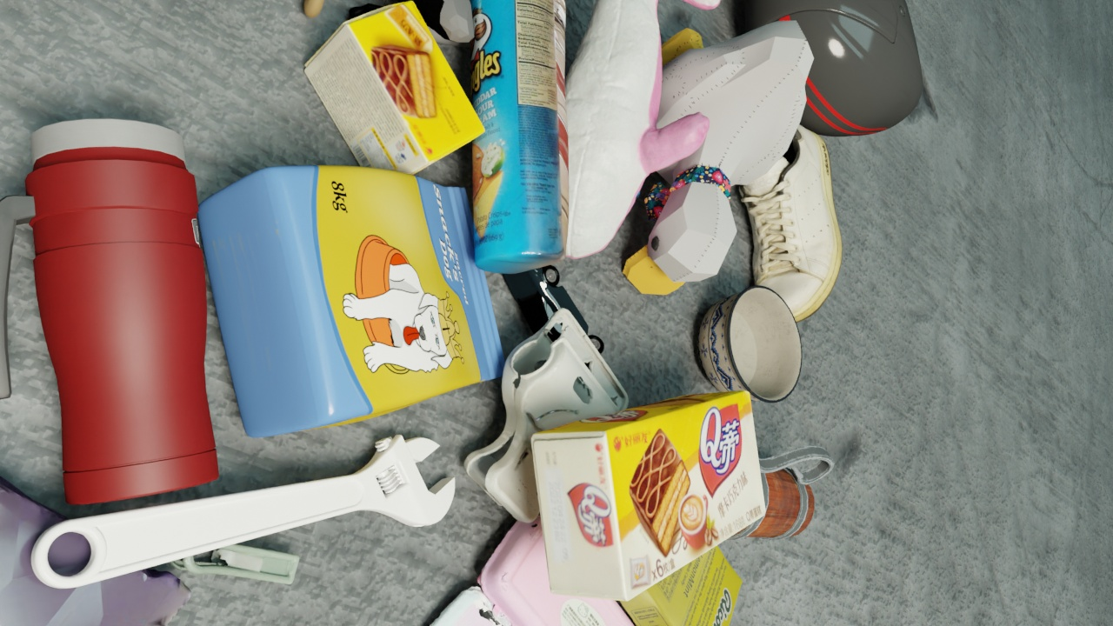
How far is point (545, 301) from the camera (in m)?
0.643
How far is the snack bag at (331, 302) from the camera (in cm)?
54.6
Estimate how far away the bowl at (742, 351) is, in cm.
79.9
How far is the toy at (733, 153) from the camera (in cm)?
73.1
